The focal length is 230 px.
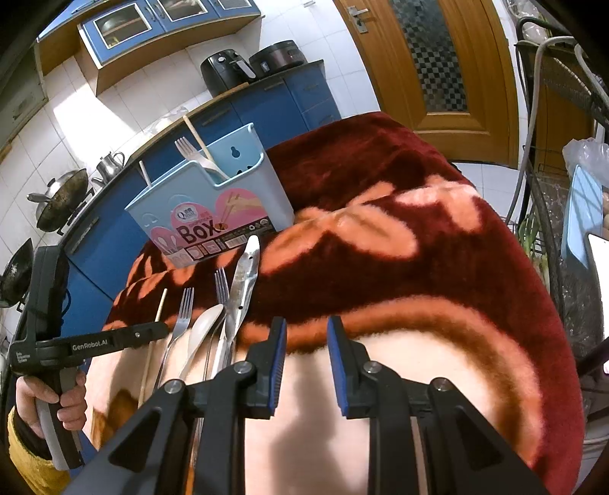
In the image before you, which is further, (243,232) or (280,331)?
(243,232)

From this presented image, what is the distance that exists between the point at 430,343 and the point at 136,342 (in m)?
0.242

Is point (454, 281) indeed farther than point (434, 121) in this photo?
No

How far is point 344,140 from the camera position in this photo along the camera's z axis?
13.09 inches

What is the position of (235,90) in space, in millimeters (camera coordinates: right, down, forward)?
(-289, -728, 743)

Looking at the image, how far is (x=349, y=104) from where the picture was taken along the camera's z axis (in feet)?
4.056

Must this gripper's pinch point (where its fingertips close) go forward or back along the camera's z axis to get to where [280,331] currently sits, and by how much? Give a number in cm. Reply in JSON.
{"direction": "back", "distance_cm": 2.4}

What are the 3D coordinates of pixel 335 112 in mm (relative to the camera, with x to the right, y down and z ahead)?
(199, -990, 1287)

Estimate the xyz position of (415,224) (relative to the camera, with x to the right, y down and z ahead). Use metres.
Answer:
(0.087, -0.031, 0.167)

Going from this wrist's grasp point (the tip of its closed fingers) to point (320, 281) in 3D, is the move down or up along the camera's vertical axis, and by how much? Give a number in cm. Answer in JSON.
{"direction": "up", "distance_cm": 2.4}

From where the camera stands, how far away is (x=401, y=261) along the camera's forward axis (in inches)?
6.00

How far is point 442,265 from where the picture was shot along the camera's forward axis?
13.5 centimetres

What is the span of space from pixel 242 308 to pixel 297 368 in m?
0.071

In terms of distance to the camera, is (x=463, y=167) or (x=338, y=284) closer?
(x=338, y=284)

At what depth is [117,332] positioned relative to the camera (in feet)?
0.462

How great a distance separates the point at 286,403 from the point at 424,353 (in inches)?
3.31

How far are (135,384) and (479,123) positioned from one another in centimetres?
157.9

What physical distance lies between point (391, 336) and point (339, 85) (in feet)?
5.152

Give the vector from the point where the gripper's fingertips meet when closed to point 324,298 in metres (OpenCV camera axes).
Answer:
(0.012, -0.013, 0.031)

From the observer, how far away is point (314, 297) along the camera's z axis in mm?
164

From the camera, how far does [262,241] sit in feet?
0.780

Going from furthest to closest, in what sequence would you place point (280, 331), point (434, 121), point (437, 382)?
point (434, 121) > point (280, 331) > point (437, 382)

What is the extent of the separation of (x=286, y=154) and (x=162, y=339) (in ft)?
1.204

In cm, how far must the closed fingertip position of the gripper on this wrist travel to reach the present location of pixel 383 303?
5.0

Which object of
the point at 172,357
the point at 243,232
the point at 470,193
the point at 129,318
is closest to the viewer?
the point at 470,193

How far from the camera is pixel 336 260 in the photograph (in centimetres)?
17.9

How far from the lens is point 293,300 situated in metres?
0.170
